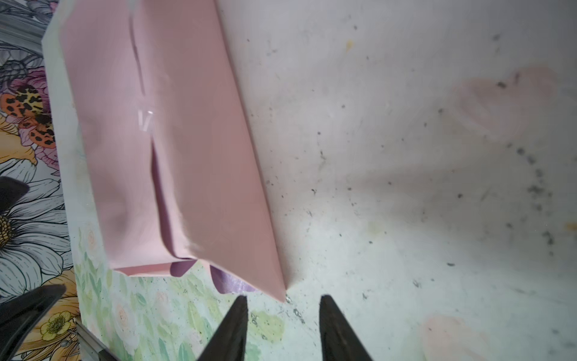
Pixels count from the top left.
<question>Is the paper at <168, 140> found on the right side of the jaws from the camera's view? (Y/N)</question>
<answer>N</answer>
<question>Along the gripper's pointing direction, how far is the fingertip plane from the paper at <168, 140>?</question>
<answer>5.6 centimeters</answer>
